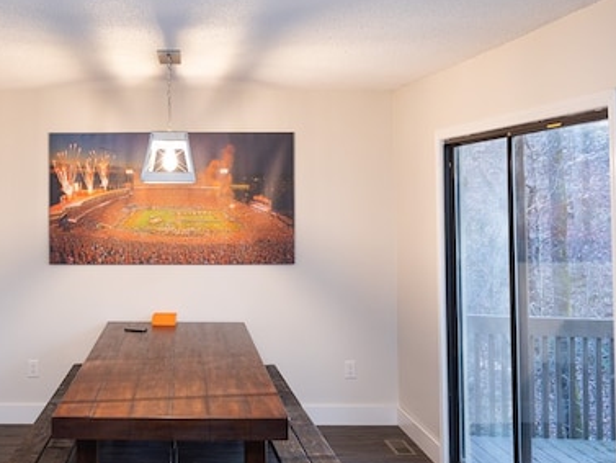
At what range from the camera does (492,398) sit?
3365mm

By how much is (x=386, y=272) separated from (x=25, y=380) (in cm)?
267

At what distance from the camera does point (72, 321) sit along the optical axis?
397cm

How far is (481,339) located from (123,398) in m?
2.07

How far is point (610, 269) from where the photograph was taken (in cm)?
254

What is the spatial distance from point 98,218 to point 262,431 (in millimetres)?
2427

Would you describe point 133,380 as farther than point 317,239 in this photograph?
No

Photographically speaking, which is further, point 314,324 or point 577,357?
point 314,324

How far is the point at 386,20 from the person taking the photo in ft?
8.78

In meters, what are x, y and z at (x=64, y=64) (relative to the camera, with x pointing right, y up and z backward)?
(-1.42, 0.98, -3.26)

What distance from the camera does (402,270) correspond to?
166 inches

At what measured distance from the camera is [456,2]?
2.48 metres

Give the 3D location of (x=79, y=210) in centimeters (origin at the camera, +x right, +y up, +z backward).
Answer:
(-161, 15, -396)

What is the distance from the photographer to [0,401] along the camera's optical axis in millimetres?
3906

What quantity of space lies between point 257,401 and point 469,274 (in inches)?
69.4

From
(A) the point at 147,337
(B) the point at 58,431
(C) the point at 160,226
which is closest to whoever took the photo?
(B) the point at 58,431

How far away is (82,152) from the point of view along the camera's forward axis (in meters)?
3.96

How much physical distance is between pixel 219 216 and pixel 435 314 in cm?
156

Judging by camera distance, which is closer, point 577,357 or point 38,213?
point 577,357

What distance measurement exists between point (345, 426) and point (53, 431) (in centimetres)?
263

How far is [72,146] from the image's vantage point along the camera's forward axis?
3950 mm

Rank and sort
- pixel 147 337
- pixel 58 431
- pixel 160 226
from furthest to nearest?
pixel 160 226 → pixel 147 337 → pixel 58 431

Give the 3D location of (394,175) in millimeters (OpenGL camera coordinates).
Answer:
(601, 398, -4311)
